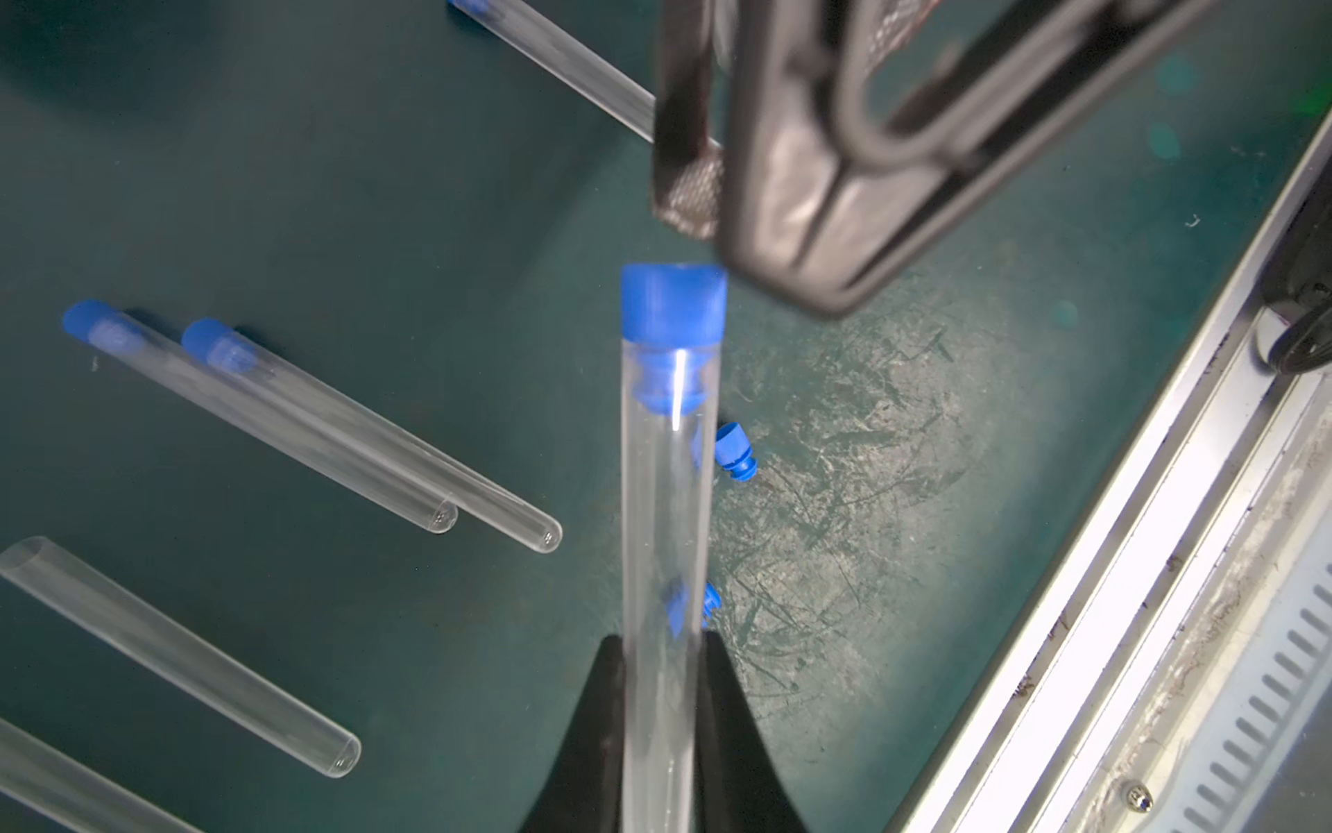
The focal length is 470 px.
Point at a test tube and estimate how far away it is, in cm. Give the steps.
Location: (238, 686)
Edges: (165, 679), (193, 634)
Size in the image = sqrt((193 - 165)^2 + (679 - 634)^2) = 53 px
True size ≈ 2.0 cm
Depth = focal length * true size / size in the image = 470 * 2.0 / 53 = 17.7 cm
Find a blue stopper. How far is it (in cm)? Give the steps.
Location: (737, 461)
Edges: (723, 424), (743, 480)
Size in the image = sqrt((743 - 723)^2 + (480 - 424)^2) = 59 px
True size ≈ 2.4 cm
Depth = focal length * true size / size in the image = 470 * 2.4 / 59 = 19.1 cm
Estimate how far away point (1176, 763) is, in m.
0.21
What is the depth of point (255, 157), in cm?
18.3
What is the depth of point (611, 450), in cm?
19.2
